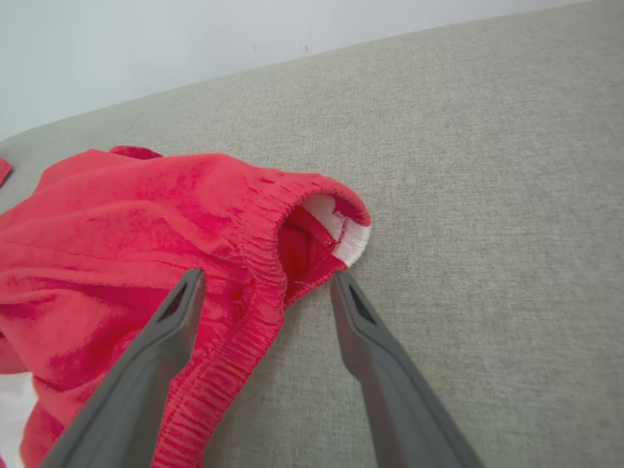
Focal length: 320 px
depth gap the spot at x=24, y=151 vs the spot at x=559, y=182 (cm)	17.9
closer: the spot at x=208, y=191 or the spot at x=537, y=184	spot at x=208, y=191
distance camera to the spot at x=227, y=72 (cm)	58.1
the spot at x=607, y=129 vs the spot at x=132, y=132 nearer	spot at x=607, y=129
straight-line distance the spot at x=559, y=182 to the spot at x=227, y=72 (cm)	57.5
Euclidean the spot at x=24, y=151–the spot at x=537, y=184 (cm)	48.2
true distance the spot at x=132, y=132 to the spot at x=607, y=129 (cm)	33.0
